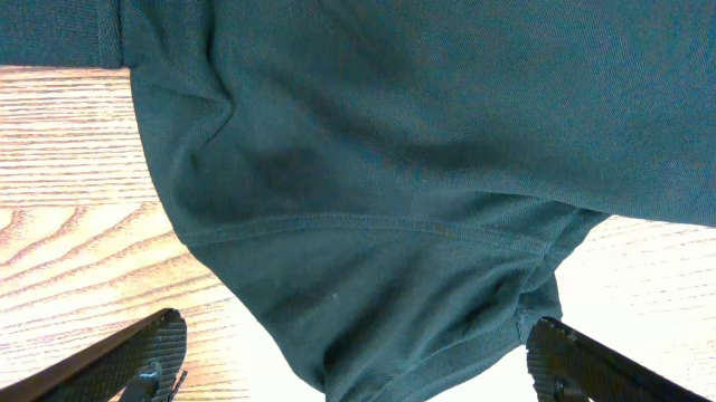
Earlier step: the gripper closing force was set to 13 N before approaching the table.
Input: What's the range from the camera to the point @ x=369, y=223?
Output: It's roughly 7.3 inches from the lens.
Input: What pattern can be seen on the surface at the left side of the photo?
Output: Wood grain
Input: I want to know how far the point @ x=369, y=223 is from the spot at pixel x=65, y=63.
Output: About 5.9 inches.
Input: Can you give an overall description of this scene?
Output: A dark teal piece of cloth lies loosely folded and wrinkled across a light wooden surface. It has visible stitched seams and fills much of the view. Two black gripper fingers reach in from the bottom left and bottom right corners.
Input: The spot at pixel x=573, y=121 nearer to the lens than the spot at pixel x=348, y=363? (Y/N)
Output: Y.
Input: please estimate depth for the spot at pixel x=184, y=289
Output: I'd estimate 7.8 inches.
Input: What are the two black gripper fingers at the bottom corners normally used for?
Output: They are used to grasp and hold objects so they can be picked up or moved.
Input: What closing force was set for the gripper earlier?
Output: 13 N
